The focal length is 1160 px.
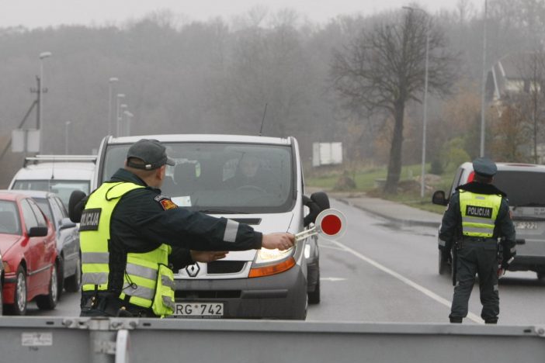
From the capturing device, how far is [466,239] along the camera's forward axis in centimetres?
1032

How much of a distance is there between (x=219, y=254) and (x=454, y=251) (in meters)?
5.29

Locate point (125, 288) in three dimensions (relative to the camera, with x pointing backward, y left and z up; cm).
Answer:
(-521, 66, -48)

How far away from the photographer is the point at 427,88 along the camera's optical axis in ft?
195

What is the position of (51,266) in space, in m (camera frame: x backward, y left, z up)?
(-14.68, 2.81, -1.08)

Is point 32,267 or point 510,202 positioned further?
point 510,202

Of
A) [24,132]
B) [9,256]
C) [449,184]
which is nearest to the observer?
[9,256]

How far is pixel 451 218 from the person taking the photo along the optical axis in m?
10.4

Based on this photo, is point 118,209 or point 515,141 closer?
point 118,209

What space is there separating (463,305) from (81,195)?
3482 millimetres

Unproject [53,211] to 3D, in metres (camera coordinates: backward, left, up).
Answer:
(-17.46, 3.32, -0.45)

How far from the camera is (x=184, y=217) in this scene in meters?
5.14

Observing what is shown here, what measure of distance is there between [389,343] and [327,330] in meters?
0.21

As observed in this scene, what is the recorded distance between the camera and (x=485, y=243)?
33.7 feet

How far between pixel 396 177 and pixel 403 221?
972 inches

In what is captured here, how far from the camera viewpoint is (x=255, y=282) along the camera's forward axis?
8.76 m

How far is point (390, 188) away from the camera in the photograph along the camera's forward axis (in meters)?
65.8

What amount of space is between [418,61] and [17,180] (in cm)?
4677

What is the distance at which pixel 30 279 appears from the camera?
535 inches

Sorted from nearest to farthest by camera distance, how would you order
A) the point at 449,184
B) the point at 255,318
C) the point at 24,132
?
the point at 255,318
the point at 24,132
the point at 449,184

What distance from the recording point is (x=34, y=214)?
603 inches

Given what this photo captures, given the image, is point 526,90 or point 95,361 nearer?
point 95,361

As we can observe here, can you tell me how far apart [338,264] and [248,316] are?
1318 cm
